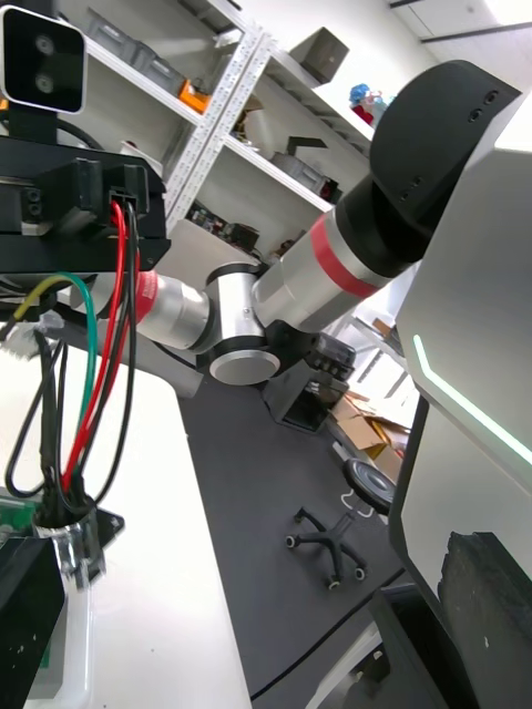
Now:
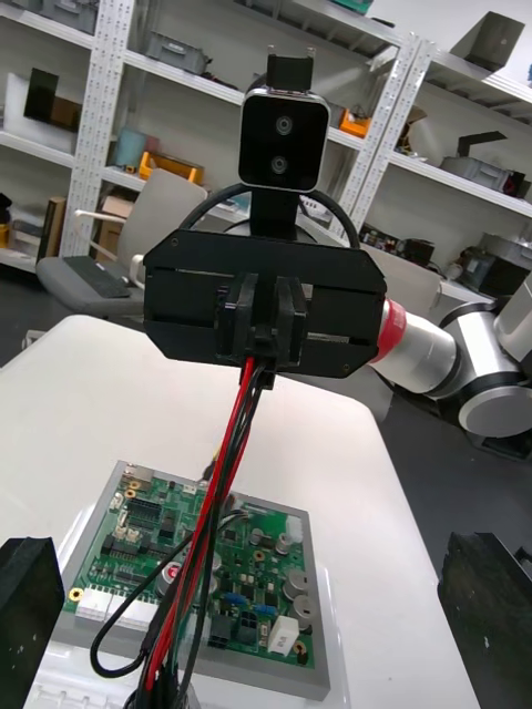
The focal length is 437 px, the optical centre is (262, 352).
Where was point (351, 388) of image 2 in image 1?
[166, 364]
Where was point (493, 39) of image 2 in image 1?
[324, 54]
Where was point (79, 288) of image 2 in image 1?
out of view
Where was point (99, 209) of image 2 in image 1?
out of view
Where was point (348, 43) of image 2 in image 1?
[196, 11]
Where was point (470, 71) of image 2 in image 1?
[303, 77]
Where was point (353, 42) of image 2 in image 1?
[200, 11]
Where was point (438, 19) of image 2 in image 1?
[281, 17]
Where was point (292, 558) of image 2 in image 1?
hidden
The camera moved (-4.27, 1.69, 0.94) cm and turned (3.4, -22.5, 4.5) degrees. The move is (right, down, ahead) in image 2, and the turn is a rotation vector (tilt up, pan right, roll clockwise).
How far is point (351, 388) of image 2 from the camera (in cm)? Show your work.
Match in image 1: (166, 364)
Lens distortion: small
With the camera's turn undone = (166, 364) rotated by (-3.4, 22.5, -4.5) degrees = (342, 391)
Shift in x = 342 - 351 = -9 px, too small to triangulate
Estimated depth: about 187.6 cm
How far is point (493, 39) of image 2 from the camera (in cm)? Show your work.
Match in image 1: (324, 54)
Lens distortion: too large to triangulate
Estimated depth: about 188.4 cm
